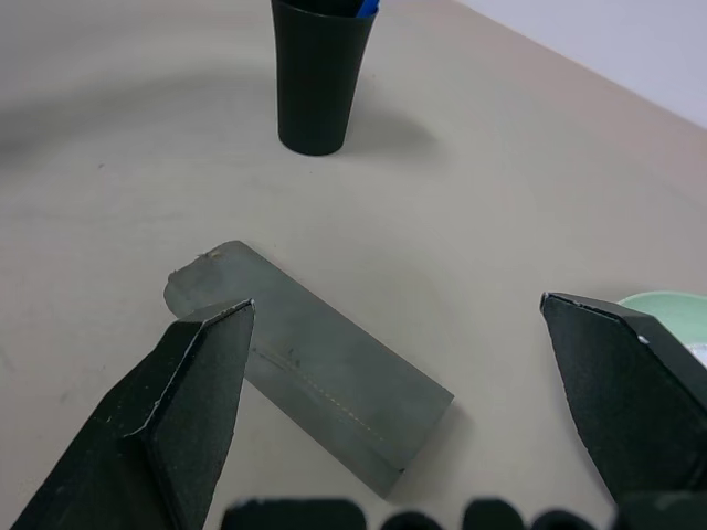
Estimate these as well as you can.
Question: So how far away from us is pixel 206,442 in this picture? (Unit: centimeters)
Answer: That's 7 cm.

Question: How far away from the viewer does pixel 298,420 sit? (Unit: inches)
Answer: I'd say 8 in.

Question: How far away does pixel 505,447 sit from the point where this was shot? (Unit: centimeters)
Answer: I'd estimate 21 cm.

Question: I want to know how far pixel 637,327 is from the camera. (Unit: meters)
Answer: Pixel 637,327 sits about 0.07 m away.

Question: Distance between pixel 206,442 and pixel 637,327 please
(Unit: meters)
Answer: Just about 0.08 m.

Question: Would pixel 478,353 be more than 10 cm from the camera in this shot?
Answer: Yes

